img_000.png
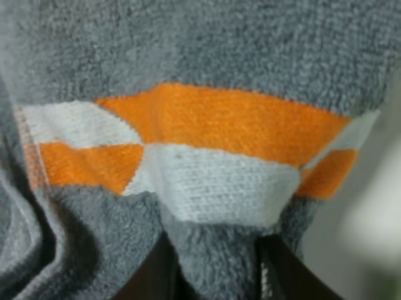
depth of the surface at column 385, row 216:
15.6 centimeters.
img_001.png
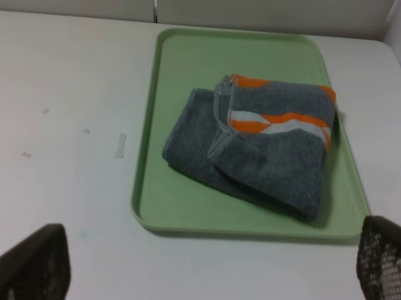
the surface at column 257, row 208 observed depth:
42.6 centimeters.
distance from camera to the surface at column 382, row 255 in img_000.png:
15.9 centimeters.
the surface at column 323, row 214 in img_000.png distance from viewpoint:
15.9 centimeters.
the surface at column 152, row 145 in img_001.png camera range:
47.0 centimeters.
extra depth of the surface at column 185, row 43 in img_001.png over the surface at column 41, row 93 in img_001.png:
9.3 centimeters.
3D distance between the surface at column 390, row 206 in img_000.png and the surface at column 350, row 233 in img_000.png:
1.9 centimeters.
